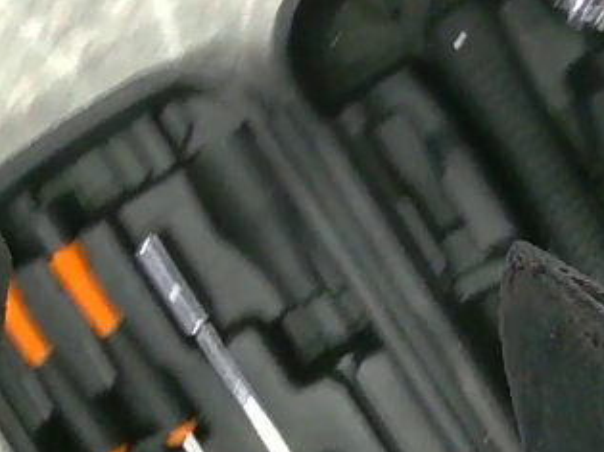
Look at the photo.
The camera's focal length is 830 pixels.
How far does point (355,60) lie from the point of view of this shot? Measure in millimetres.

~260 millimetres.

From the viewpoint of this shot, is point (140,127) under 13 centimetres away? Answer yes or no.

No.

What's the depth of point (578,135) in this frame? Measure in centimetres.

~24.4 centimetres.

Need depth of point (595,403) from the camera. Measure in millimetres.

~104 millimetres.

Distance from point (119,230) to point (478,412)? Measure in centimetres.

~13.3 centimetres.

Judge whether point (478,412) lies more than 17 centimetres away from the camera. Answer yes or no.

Yes.

